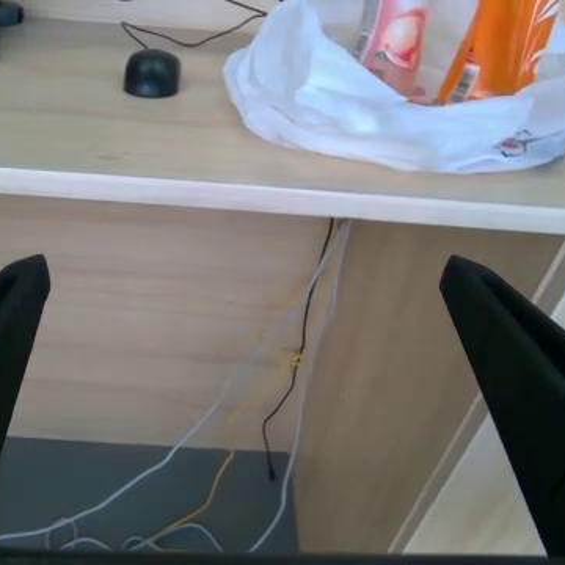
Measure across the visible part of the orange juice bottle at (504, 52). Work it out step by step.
Actual size ≈ 5.9 cm
Edge pixels: (468, 36), (535, 67)
Size in the image = √((535 − 468)² + (67 − 36)²) = 74 px
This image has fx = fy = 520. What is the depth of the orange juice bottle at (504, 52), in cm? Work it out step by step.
Distance from the camera = focal length × actual size / size in the image = 520 × 5.9 / 74 = 41.5 cm
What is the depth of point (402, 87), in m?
0.485
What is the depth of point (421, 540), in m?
0.626
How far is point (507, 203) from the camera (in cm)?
35.1
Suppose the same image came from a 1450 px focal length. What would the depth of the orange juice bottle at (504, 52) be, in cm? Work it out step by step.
Distance from the camera = focal length × actual size / size in the image = 1450 × 5.9 / 74 = 115.6 cm
